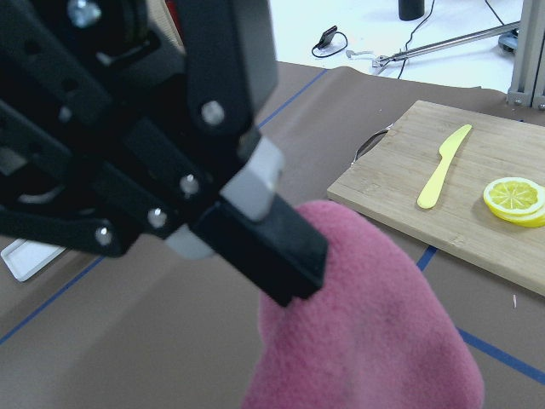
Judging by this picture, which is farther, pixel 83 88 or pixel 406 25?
pixel 406 25

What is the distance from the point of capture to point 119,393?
1.431 feet

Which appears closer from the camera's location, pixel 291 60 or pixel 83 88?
pixel 83 88

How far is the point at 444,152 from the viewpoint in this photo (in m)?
0.532

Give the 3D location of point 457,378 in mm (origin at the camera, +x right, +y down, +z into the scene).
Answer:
(65, 62, 140)

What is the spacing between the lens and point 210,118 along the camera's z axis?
0.093 metres

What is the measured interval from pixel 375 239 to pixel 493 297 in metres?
0.335

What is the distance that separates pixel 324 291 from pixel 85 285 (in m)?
0.547

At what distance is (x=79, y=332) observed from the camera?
0.513 meters

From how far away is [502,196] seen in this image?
1.440ft

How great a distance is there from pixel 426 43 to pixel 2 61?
108.7 centimetres

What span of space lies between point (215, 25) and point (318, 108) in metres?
0.675

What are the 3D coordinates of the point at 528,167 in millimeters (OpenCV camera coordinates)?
(312, -44, 481)

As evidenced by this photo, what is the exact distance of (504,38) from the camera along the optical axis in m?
0.871

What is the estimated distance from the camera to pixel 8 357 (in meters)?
0.517

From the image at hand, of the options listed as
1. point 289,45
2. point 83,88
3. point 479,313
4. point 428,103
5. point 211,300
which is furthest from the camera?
point 289,45

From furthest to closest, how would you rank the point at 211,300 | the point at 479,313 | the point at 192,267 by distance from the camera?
the point at 192,267, the point at 211,300, the point at 479,313

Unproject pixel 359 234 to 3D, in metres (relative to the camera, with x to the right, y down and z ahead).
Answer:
(0.028, 0.010, 0.129)

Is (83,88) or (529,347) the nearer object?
(83,88)

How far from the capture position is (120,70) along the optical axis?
9.3cm

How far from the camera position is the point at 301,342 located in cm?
11.4
